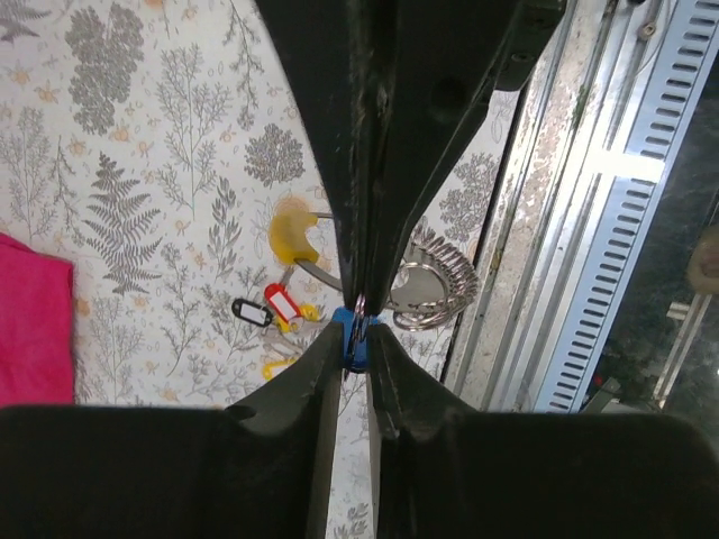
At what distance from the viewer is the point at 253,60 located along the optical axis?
407 mm

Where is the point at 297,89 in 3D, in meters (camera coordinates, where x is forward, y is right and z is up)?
(0.089, -0.013, 0.038)

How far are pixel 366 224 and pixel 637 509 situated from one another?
0.093m

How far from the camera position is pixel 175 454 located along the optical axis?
3.4 cm

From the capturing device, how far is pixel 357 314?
0.463 feet

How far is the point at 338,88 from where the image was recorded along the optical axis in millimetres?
87

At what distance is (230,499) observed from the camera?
0.045 m

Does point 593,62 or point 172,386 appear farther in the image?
point 172,386

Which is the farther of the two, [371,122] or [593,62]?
[593,62]

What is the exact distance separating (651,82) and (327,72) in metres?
0.372

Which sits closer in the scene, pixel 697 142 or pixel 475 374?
pixel 697 142

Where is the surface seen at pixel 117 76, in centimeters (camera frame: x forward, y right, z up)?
(43.9, -24.9, 20.2)

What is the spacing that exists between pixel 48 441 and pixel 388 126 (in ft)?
0.263

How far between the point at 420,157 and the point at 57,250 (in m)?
0.548

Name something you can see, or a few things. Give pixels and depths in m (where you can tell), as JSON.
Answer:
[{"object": "keyring", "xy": [433, 288]}, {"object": "bench", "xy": [135, 135], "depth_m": 0.449}]

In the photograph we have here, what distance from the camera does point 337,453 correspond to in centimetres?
48.5

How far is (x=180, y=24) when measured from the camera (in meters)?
0.413

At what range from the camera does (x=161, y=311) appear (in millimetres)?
491
